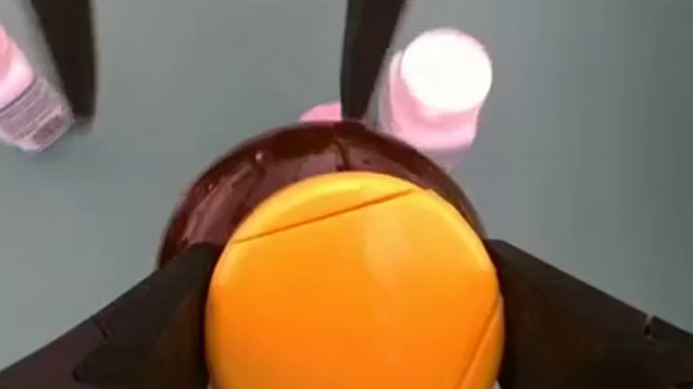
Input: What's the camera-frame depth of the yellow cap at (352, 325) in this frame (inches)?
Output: 3.4in.
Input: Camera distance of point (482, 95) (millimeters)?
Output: 252mm.
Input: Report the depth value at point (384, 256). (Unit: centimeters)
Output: 8.6cm.
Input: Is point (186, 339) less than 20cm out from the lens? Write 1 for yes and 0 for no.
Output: 1
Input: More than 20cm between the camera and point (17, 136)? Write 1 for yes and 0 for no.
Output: 1
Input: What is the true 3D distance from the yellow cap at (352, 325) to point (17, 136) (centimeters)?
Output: 26.3cm.
